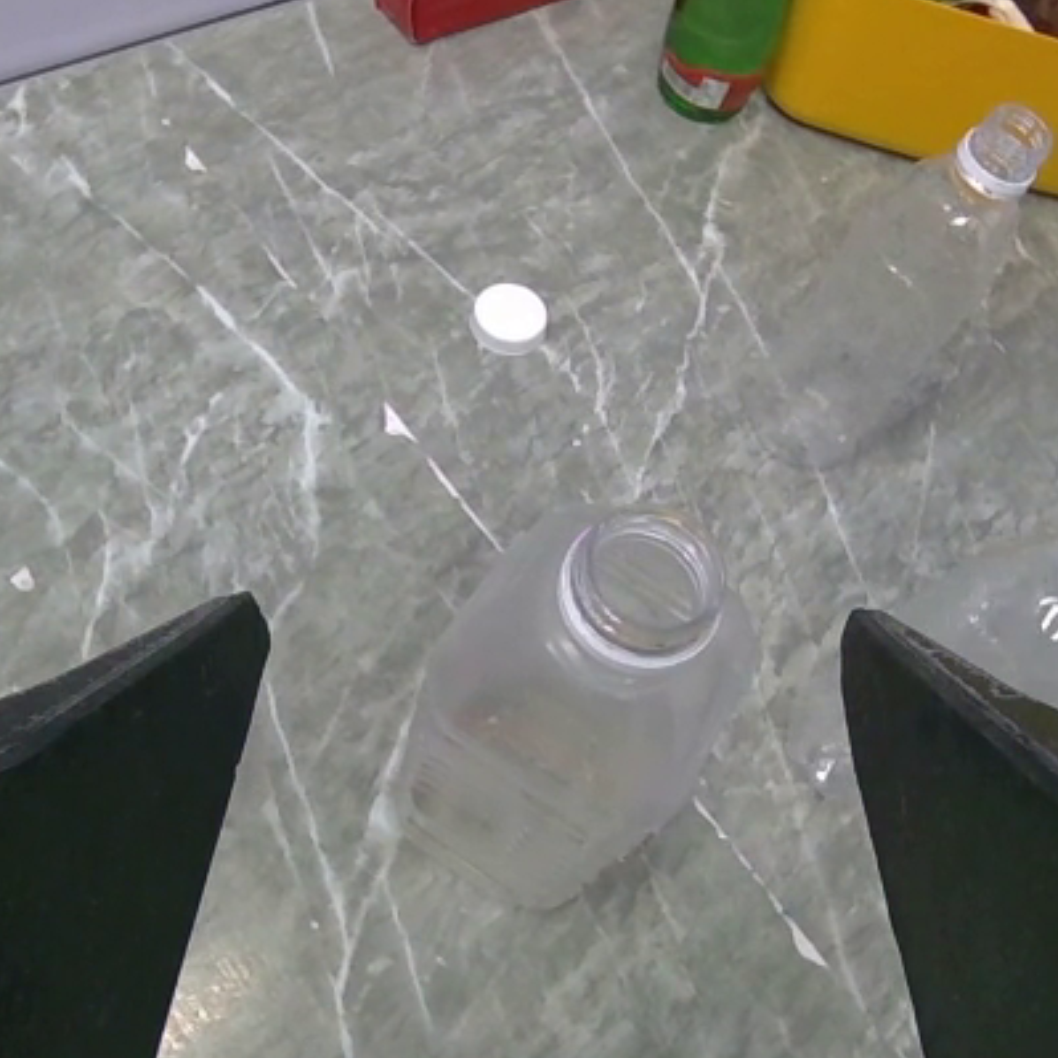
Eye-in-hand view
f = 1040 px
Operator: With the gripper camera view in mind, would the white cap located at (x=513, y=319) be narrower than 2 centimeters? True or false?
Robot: false
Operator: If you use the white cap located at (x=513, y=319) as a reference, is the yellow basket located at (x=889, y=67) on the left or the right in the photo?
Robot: right
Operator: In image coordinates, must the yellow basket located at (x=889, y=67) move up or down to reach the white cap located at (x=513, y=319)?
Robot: down
